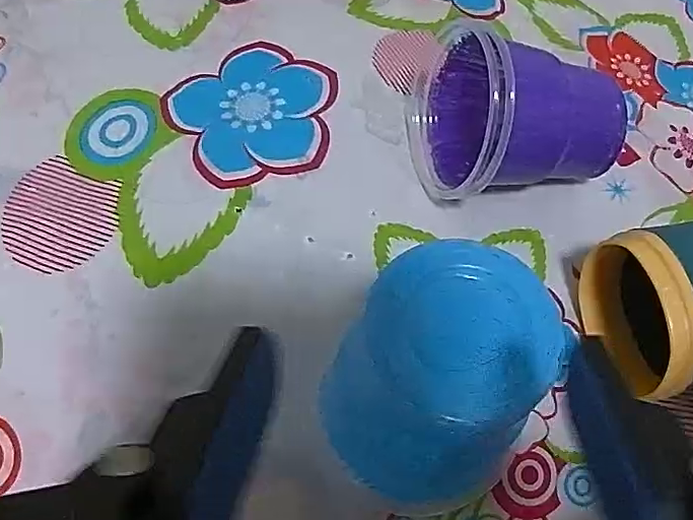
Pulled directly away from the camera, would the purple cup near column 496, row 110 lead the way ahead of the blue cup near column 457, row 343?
Yes
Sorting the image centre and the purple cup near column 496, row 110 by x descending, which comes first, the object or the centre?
The object
